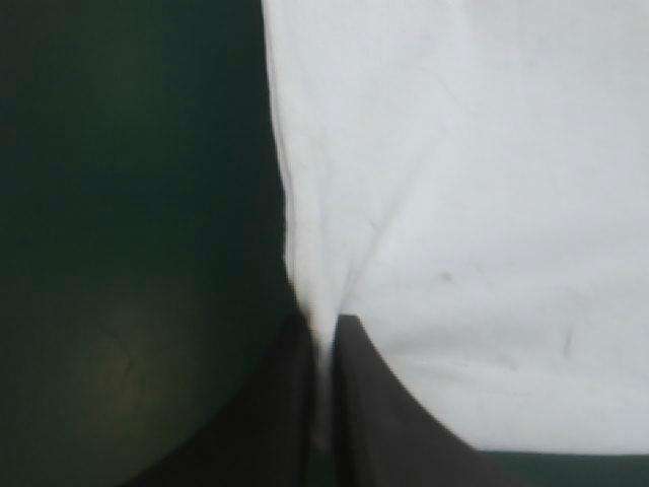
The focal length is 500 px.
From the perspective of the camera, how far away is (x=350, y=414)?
77 millimetres

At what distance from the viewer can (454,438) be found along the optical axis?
6.8 cm

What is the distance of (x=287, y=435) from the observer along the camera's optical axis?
0.229ft

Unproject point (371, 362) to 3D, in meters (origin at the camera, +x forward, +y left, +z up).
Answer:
(0.093, -0.009, -0.027)

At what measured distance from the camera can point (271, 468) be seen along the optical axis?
0.202 ft

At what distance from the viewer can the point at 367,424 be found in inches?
2.87

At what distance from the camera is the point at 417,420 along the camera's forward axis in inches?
2.93

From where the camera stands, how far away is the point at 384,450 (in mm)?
66

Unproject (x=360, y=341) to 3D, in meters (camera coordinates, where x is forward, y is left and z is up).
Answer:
(0.101, -0.008, -0.025)

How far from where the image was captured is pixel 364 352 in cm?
9.7

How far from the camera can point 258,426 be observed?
7.2 centimetres
